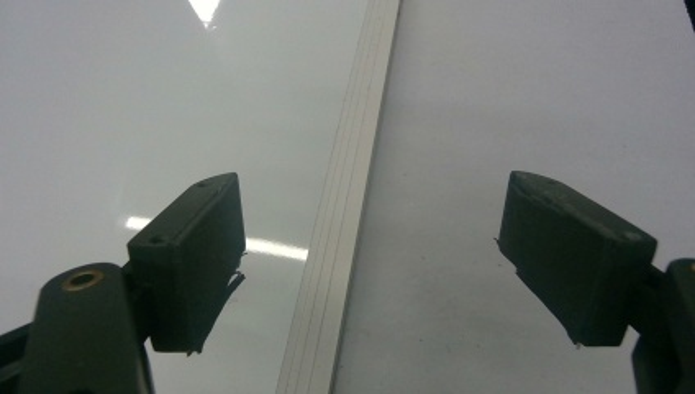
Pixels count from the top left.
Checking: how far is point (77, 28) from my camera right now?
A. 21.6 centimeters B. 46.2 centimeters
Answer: A
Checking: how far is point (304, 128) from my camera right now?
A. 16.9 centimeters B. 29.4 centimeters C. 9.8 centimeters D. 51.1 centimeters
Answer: A
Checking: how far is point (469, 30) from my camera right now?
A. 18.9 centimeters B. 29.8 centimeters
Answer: A
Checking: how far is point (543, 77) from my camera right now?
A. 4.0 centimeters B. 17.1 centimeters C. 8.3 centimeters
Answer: B
